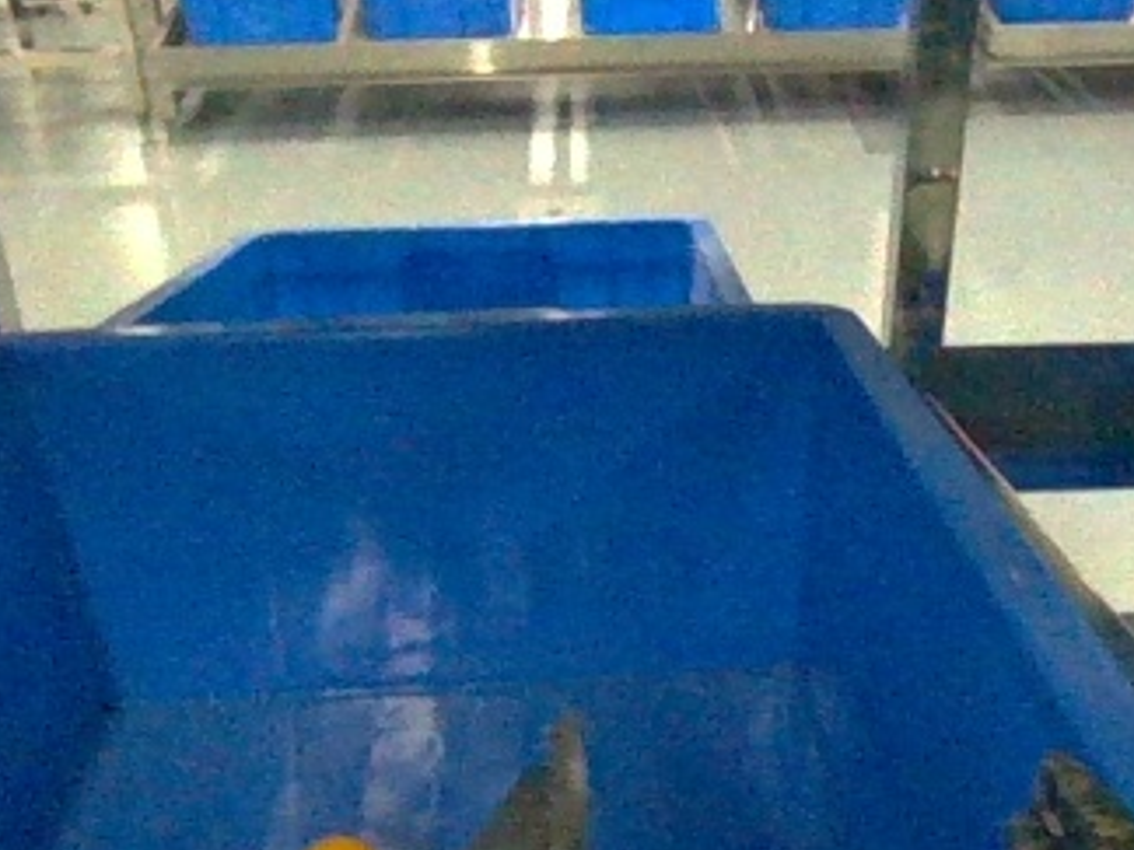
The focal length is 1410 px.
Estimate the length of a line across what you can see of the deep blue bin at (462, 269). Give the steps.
Real size ≈ 33.6 cm
Edge pixels: (168, 282), (731, 259)
Size in pixels = √((731 − 168)² + (282 − 259)²) = 563 px
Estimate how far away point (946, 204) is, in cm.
96.9
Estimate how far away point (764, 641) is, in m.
0.631
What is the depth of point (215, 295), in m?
0.884
